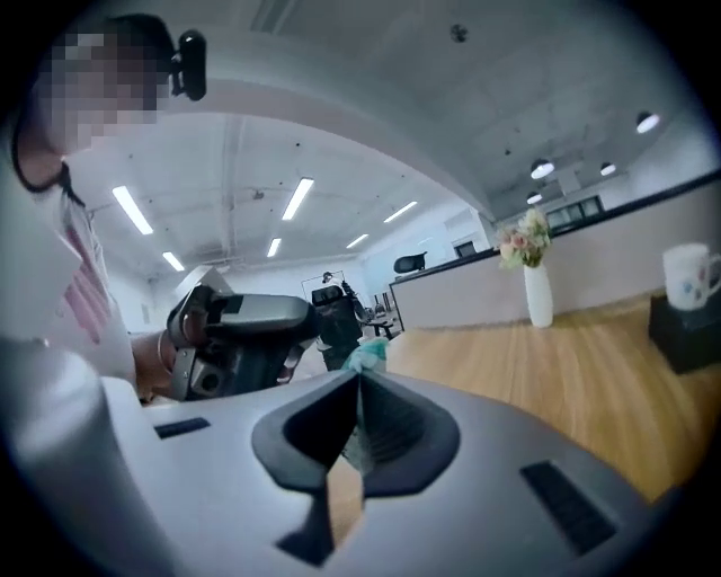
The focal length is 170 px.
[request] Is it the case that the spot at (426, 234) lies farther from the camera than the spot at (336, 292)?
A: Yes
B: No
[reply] A
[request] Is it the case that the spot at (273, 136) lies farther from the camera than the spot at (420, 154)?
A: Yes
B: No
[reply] A
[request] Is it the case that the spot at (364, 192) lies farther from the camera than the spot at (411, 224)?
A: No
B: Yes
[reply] A
